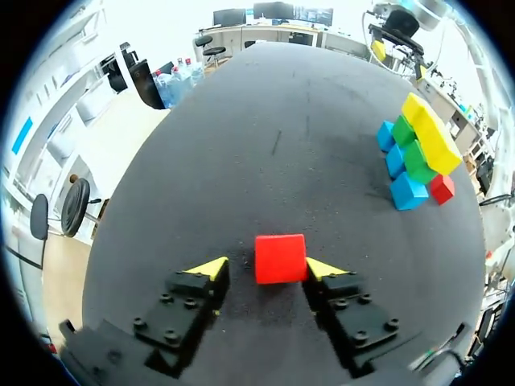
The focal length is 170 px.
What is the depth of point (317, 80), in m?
0.270
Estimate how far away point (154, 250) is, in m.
0.124
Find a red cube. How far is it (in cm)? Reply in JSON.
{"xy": [281, 257], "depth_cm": 9.8}
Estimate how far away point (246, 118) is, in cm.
20.3
